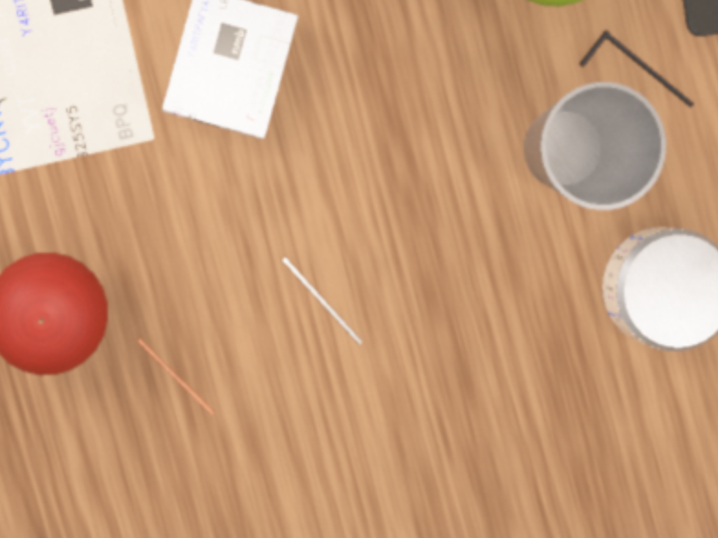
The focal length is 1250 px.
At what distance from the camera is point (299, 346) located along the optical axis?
0.88m

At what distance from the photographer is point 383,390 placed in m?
0.90

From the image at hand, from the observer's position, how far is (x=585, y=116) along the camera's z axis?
35.33 inches

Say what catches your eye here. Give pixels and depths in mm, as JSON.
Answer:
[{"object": "cup", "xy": [598, 145], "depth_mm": 903}]

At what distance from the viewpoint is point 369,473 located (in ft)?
2.94

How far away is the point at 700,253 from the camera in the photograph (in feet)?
2.92
